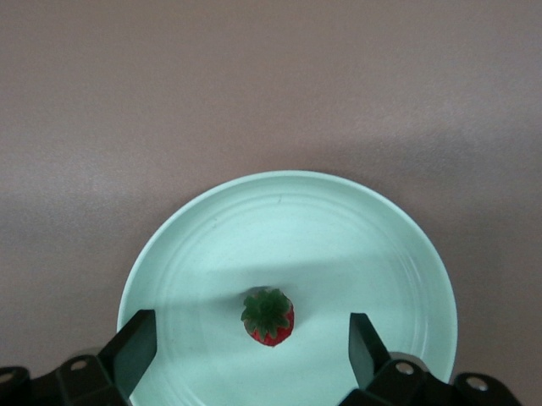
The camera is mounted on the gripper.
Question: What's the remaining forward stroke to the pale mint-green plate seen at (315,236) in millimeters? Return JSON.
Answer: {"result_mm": 46}

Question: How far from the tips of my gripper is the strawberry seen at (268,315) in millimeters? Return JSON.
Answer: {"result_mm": 23}

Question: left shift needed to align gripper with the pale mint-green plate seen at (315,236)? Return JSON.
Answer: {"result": false}

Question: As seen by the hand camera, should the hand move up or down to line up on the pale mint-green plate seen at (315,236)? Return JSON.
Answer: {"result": "up"}

